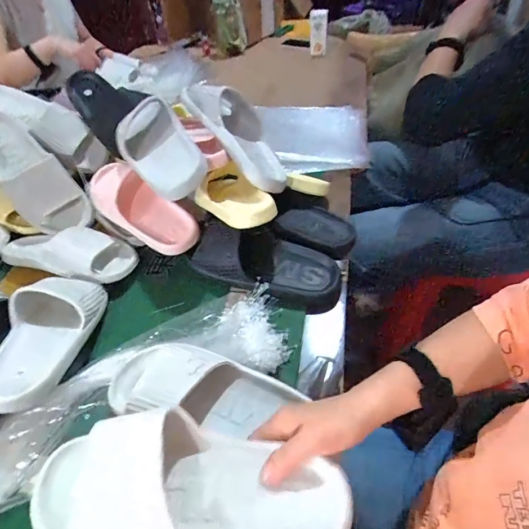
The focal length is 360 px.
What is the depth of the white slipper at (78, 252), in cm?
63.3
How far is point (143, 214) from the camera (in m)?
0.591
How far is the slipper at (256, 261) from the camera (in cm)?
57.4
